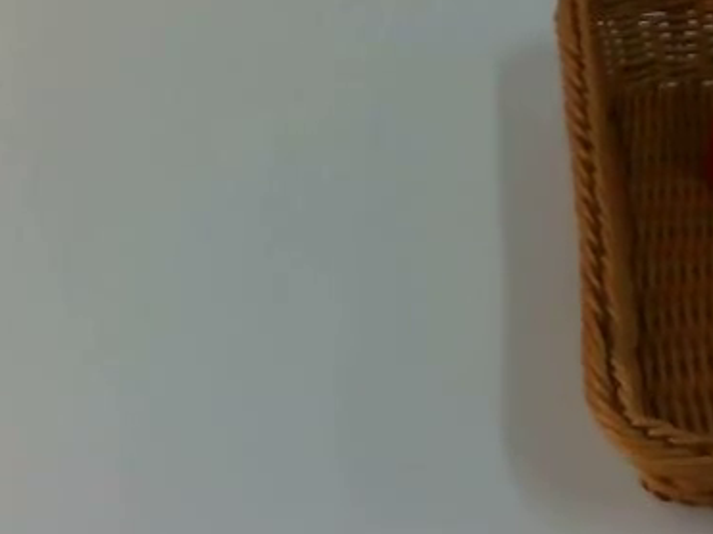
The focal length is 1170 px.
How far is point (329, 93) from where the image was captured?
63.6 cm

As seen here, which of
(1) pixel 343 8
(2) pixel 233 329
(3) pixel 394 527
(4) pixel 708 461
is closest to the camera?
(4) pixel 708 461

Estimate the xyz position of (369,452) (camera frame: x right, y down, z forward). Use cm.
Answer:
(0.6, 7.5, 47.6)

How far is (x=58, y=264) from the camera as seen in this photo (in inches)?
21.88

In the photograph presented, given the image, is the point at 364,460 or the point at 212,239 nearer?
the point at 364,460

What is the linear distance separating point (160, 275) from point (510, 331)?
16.4 cm

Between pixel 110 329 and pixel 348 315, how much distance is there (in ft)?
0.351

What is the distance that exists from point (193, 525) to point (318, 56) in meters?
0.299

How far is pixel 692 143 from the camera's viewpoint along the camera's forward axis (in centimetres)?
57.0

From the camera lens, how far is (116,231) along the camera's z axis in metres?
0.569

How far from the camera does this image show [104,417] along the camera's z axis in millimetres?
493

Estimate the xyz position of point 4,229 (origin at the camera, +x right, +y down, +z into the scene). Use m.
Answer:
(-0.170, -0.018, 0.573)

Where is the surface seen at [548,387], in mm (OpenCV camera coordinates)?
(81, 51, 495)

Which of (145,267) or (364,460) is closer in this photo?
(364,460)

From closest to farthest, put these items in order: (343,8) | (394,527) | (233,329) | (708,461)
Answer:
(708,461) → (394,527) → (233,329) → (343,8)

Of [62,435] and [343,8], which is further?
[343,8]

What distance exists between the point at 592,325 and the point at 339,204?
181 mm

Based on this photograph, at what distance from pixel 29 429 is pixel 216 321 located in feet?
0.306

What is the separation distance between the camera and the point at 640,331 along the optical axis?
0.493 metres

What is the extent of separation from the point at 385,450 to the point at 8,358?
17.3 centimetres

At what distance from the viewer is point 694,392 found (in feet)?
1.541

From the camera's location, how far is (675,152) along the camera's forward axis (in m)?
0.565

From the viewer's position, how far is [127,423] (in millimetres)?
490
